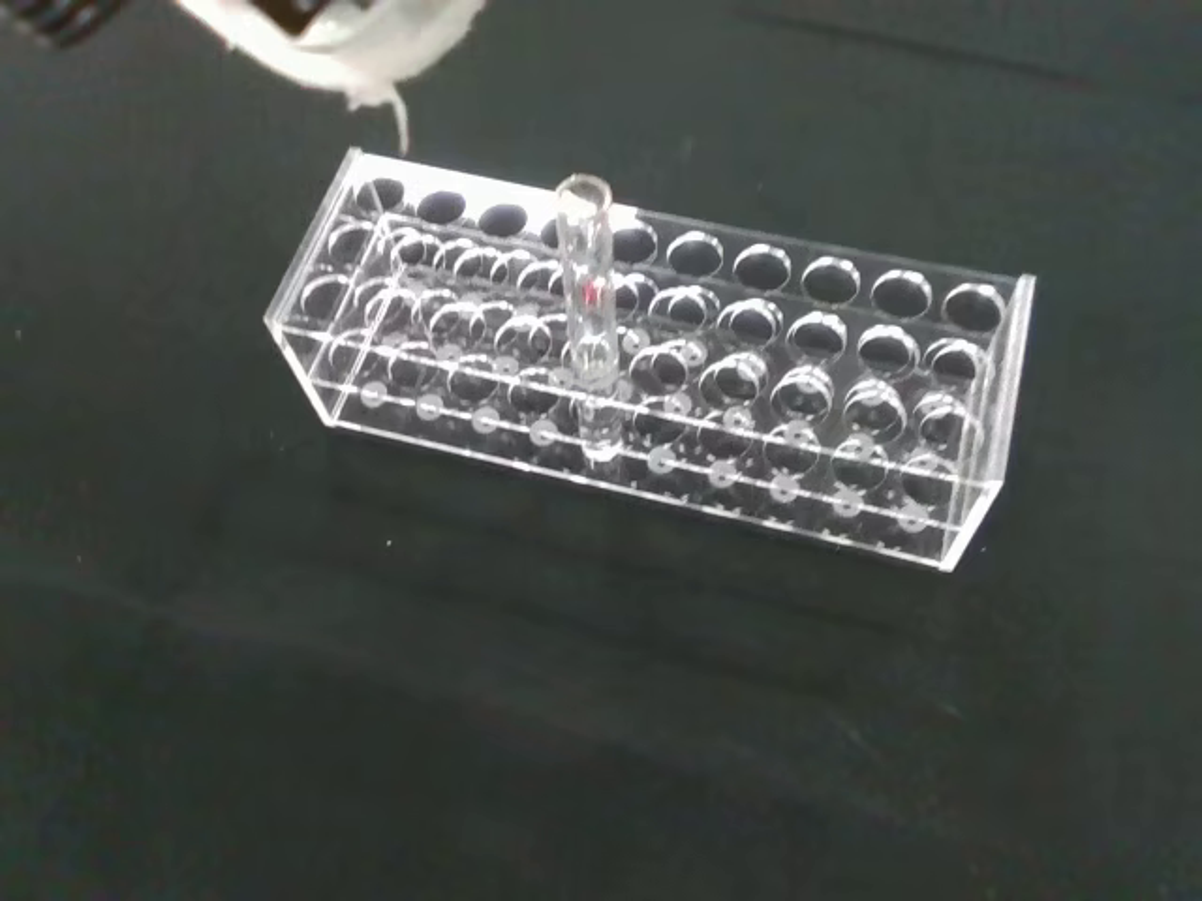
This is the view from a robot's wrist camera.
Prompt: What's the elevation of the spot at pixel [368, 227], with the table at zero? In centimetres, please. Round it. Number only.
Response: 6

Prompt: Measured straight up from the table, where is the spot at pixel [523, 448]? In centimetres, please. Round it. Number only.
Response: 0

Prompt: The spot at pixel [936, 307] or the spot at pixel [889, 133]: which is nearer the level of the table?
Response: spot at pixel [889, 133]

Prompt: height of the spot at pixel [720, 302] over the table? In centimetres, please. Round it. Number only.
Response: 5

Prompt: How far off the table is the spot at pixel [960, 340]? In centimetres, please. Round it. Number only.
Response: 5

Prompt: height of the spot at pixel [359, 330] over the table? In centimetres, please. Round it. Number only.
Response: 5

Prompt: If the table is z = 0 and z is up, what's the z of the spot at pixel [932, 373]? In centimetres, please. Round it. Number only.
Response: 4

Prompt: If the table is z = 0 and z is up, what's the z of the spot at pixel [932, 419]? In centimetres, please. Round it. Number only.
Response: 4

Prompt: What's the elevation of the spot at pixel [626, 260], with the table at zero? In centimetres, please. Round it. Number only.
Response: 5

